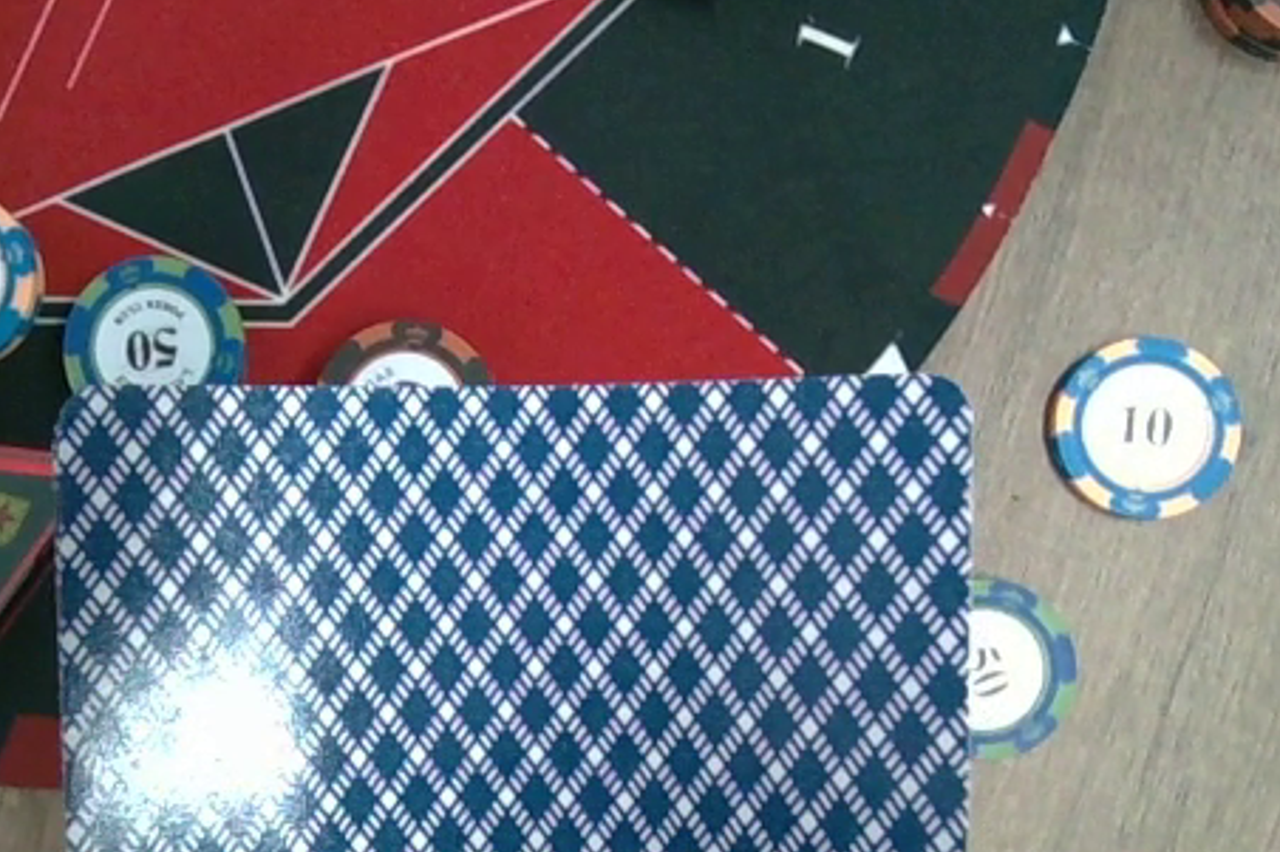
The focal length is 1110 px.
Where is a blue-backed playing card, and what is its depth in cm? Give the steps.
Pixel: (516, 723)
Edge pixels: (70, 784), (965, 780)
Span in pixels = sqrt((965 - 70)^2 + (784 - 780)^2) = 895 px
Actual span ≈ 5.7 cm
Depth = focal length * actual span / span in pixels = 1110 * 5.7 / 895 = 7.1 cm
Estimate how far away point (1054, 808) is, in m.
0.244
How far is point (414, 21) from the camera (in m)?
0.252
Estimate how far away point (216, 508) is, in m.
0.074
